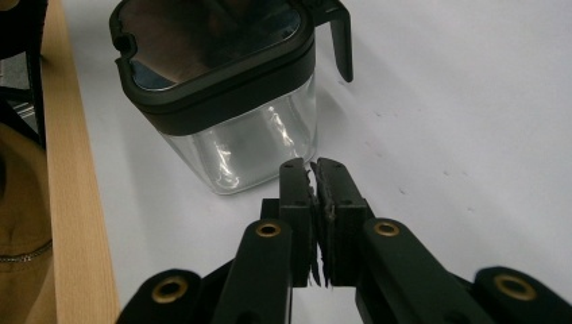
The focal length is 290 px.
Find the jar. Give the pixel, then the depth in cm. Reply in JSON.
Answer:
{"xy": [223, 87], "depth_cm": 9.7}

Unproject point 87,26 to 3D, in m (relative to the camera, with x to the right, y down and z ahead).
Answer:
(-0.186, -0.128, 0.273)

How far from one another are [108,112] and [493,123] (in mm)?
262

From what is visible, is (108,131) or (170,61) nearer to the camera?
(170,61)

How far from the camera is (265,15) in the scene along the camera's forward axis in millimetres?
109

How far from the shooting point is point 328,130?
7.41 inches

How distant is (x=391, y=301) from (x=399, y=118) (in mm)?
153

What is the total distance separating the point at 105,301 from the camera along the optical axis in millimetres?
169

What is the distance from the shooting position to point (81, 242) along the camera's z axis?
0.630ft

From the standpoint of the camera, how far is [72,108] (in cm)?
25.3

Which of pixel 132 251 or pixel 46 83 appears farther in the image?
pixel 46 83

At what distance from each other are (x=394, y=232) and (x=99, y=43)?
298 mm

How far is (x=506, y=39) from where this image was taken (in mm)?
204

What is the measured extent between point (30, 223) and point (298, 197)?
0.871ft

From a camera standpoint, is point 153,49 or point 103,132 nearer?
point 153,49

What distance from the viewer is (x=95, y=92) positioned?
231 millimetres

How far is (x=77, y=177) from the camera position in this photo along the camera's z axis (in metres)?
0.22

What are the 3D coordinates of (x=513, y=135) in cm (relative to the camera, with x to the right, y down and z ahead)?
(13.3, -1.6, 16.9)
